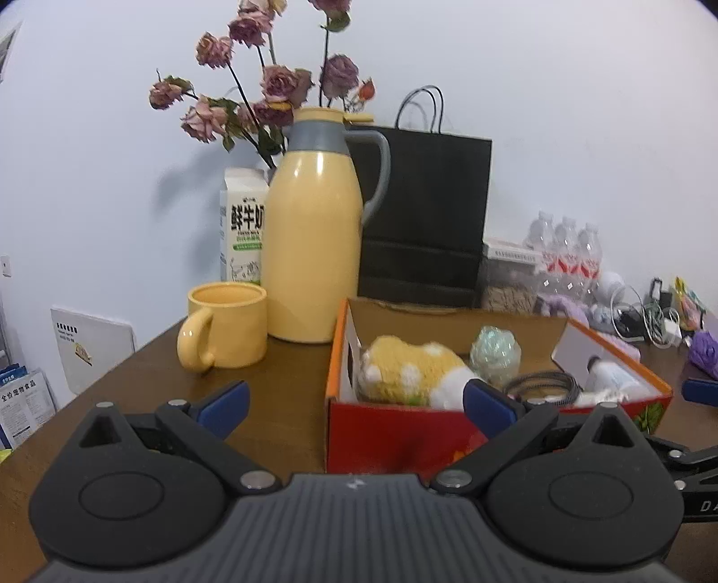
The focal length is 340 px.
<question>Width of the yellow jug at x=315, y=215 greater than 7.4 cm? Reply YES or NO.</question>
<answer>YES.</answer>
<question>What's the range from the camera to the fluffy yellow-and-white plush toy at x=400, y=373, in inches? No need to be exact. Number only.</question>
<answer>11</answer>
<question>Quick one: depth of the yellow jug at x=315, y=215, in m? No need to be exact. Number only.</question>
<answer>0.40</answer>
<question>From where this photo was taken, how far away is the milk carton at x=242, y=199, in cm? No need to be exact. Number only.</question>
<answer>49</answer>
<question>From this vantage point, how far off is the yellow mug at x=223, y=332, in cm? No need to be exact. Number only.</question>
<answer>34</answer>
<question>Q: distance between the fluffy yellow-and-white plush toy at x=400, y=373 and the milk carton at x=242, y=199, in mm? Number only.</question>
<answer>373</answer>
